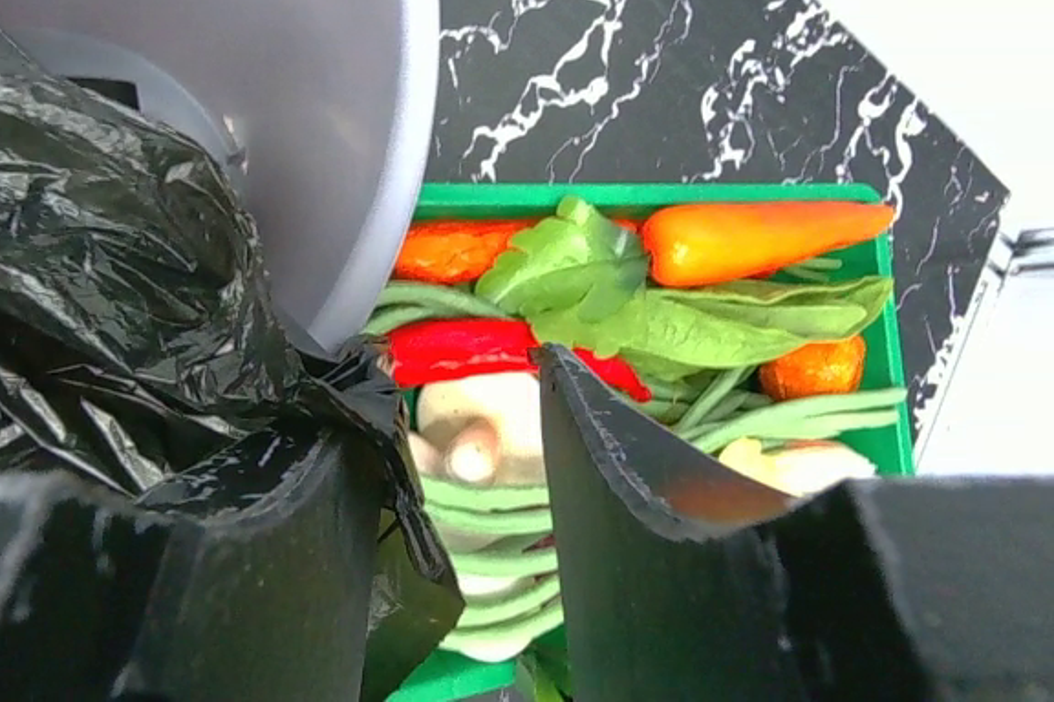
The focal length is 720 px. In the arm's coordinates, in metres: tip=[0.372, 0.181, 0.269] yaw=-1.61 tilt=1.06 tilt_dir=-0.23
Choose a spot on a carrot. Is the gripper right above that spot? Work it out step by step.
Carrot: at (701, 244)
Spot straight below the gripper: (317, 378)
Gap right in the picture ≈ 0.190 m
Gap up in the picture ≈ 0.071 m
Picture right, in the arm's axes = (cos(yaw), sin(yaw)) = (cos(-1.61), sin(-1.61)) = (-0.039, -0.999)
Picture up, in the arm's axes = (-sin(yaw), cos(yaw)) = (0.999, -0.039)
Move = gap right × picture right + gap up × picture up = 0.190 × (-0.039, -0.999) + 0.071 × (0.999, -0.039) = (0.064, -0.193) m
Target = tip + move = (0.372, 0.181) + (0.064, -0.193) = (0.436, -0.012) m
Distance to move = √(0.064² + (-0.193)²) = 0.203 m
Lined up (within 0.02 m)? 0.203 ≥ 0.02, so no
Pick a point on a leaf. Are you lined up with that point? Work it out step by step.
Leaf: at (575, 262)
Spot straight below the gripper: (317, 378)
Gap right in the picture ≈ 0.126 m
Gap up in the picture ≈ 0.061 m
Picture right, in the arm's axes = (cos(yaw), sin(yaw)) = (cos(-1.61), sin(-1.61)) = (-0.039, -0.999)
Picture up, in the arm's axes = (-sin(yaw), cos(yaw)) = (0.999, -0.039)
Move = gap right × picture right + gap up × picture up = 0.126 × (-0.039, -0.999) + 0.061 × (0.999, -0.039) = (0.056, -0.128) m
Target = tip + move = (0.372, 0.181) + (0.056, -0.128) = (0.428, 0.053) m
Distance to move = √(0.056² + (-0.128)²) = 0.140 m
Lined up (within 0.02 m)? 0.140 ≥ 0.02, so no
